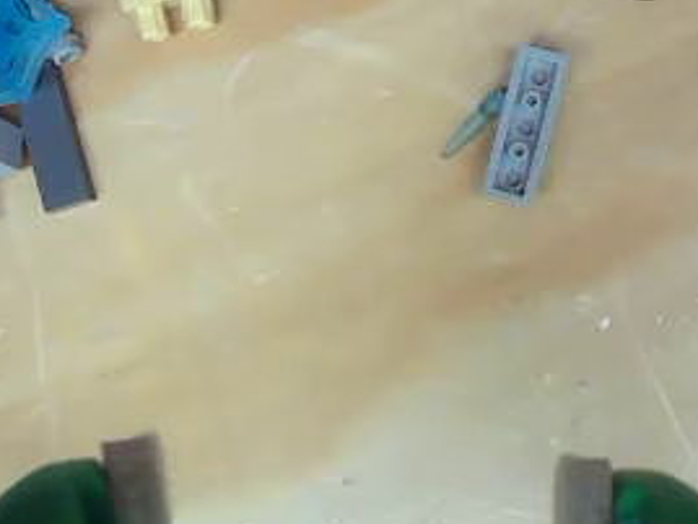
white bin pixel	no white bin visible
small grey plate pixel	(525, 123)
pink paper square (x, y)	pink paper square not visible
